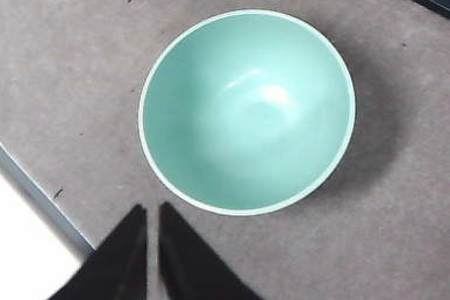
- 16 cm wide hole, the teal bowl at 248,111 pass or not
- Yes.
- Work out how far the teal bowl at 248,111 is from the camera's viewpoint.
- 34.1 cm.
